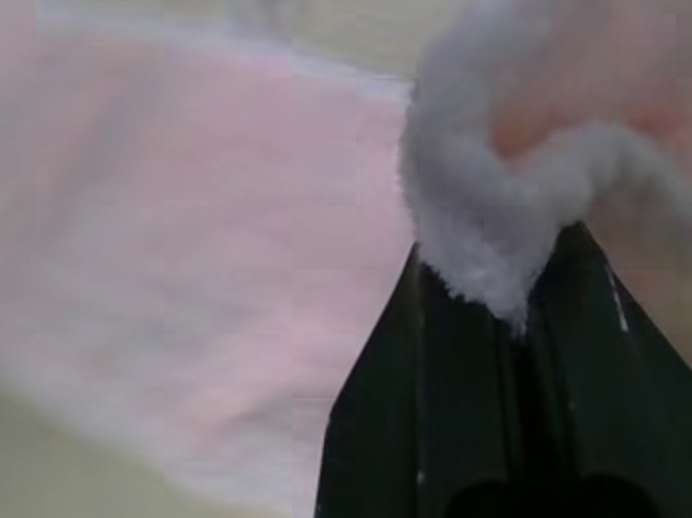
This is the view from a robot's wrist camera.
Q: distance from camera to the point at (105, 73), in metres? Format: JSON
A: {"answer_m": 0.253}
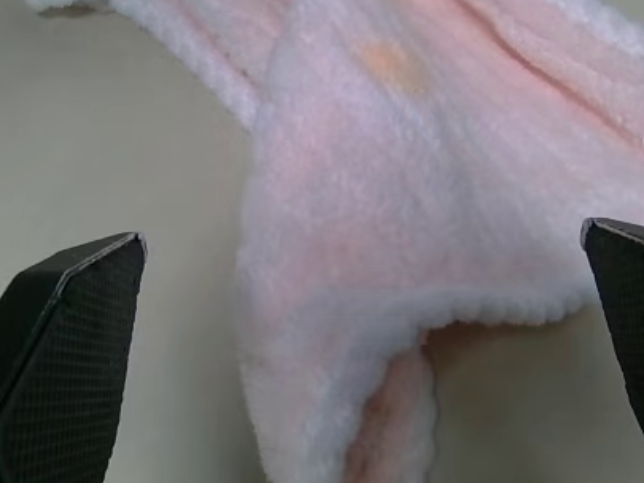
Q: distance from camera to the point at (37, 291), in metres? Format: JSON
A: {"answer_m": 0.071}
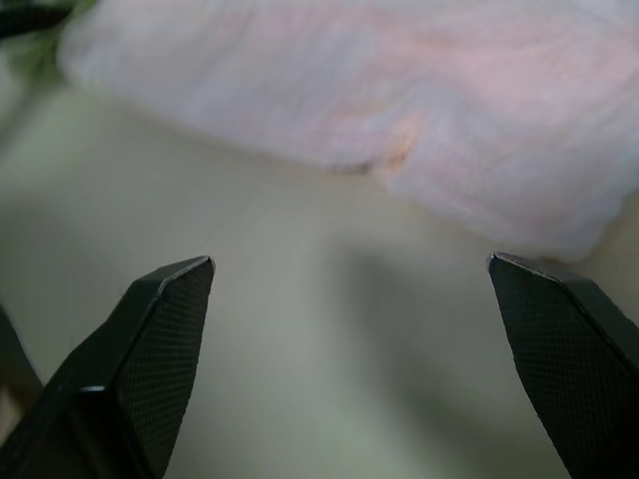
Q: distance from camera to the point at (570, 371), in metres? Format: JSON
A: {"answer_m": 0.068}
